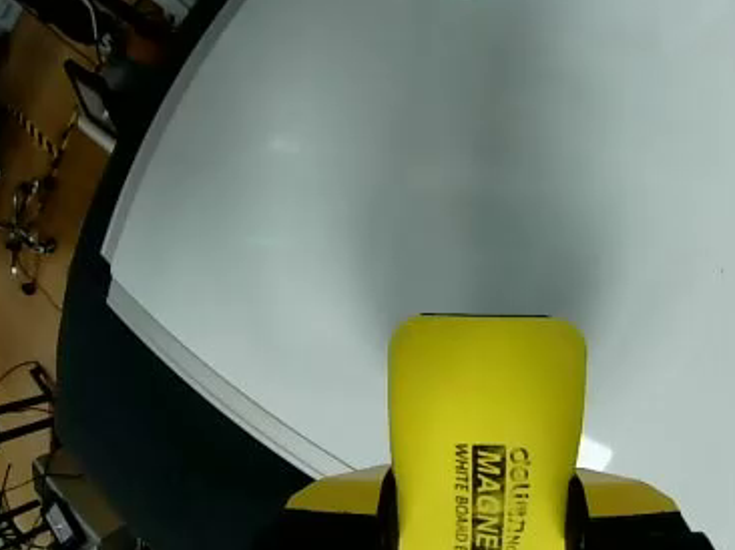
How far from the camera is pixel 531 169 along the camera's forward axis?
0.16 meters

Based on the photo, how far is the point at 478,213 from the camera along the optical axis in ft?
0.55

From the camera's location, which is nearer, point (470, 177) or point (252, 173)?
point (470, 177)

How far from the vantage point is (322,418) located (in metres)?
0.19

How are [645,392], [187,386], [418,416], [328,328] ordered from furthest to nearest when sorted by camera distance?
[187,386] > [328,328] > [645,392] > [418,416]

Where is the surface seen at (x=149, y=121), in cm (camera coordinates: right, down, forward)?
(-14.6, -9.5, 23.5)

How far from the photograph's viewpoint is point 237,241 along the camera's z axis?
20.6 centimetres

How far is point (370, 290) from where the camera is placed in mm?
183

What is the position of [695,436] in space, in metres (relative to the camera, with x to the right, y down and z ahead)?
(0.139, 0.073, 0.134)

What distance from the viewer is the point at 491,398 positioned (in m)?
0.09

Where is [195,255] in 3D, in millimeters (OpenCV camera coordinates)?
(-93, -11, 215)

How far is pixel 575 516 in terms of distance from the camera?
75mm

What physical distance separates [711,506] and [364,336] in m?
0.19

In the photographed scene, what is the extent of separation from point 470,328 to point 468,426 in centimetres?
2.2

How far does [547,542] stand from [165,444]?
22.6cm

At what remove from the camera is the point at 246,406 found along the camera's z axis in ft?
0.67

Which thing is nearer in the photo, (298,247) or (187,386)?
(298,247)

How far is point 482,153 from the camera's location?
168 mm

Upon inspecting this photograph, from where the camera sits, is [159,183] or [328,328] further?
[159,183]

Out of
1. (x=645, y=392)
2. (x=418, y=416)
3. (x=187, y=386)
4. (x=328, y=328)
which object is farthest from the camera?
(x=187, y=386)

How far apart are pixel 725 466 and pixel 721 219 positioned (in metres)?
0.12

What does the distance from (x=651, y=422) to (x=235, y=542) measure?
0.24 m

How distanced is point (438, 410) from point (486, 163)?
0.12 meters
